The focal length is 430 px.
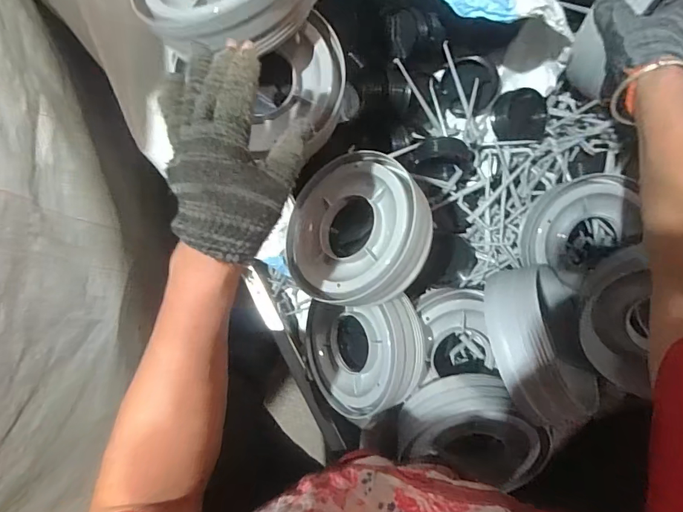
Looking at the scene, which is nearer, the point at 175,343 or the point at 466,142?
the point at 175,343

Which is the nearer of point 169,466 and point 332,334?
point 169,466

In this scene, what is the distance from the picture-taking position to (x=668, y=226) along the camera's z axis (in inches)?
12.11

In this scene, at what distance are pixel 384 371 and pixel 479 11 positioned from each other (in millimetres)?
375

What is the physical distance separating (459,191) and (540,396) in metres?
0.27

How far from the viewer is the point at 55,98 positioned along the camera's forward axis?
0.49 meters

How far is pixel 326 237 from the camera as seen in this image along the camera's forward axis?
1.520 ft

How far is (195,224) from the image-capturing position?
29.0cm

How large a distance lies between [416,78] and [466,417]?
0.40 meters

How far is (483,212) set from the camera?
539mm

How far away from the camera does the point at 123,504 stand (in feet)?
0.96

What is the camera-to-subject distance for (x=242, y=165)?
28.2 cm

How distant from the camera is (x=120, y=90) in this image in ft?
1.44

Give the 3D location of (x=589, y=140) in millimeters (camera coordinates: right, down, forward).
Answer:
(314, -146, 543)

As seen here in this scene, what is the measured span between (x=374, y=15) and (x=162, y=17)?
25.1 centimetres

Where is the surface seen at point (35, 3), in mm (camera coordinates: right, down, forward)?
(-355, -294, 498)

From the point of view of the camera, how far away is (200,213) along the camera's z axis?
287 mm

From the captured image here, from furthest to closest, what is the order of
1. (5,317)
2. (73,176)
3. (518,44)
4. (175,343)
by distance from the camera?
(518,44), (73,176), (5,317), (175,343)

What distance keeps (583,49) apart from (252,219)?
43.3cm

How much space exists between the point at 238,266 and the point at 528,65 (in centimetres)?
47.8

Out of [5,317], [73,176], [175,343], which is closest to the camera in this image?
[175,343]

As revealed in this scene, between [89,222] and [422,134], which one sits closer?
[89,222]

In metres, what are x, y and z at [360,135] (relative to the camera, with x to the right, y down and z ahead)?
(0.023, -0.146, 0.518)
